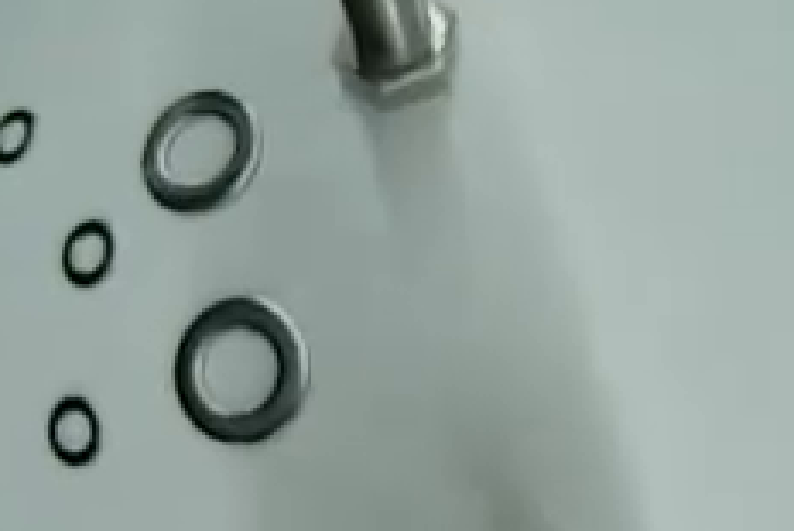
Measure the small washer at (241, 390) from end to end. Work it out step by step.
Physical size ~ 3.5 cm
Edge pixels: (241, 299), (241, 440)
Size in pixels = 440 - 299 = 141 px
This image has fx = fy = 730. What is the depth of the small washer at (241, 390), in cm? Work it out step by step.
Distance = focal length * physical size / size in pixels = 730 * 3.5 / 141 = 18.1 cm
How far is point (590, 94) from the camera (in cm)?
18.3
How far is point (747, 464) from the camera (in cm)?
16.2
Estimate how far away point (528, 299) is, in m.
0.172
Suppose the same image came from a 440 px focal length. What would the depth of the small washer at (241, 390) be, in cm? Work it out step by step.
Distance = focal length * physical size / size in pixels = 440 * 3.5 / 141 = 10.9 cm
